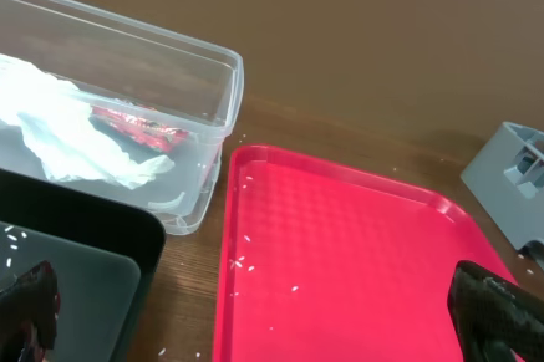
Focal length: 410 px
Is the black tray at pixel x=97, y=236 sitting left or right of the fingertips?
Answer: left
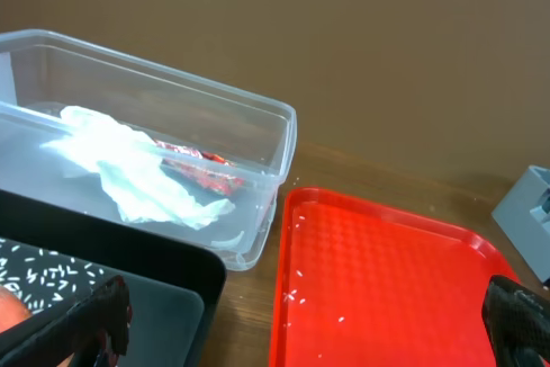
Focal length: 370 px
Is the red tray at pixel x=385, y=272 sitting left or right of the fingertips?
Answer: right
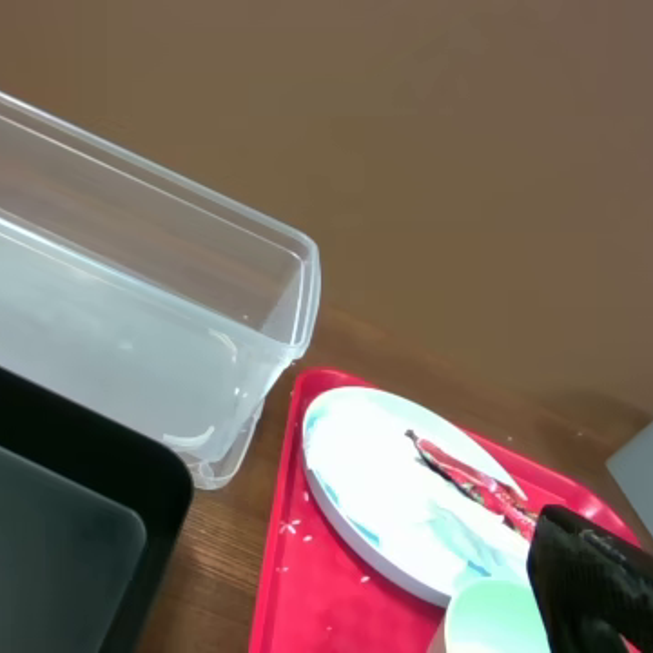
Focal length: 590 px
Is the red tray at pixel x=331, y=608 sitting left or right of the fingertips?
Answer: right
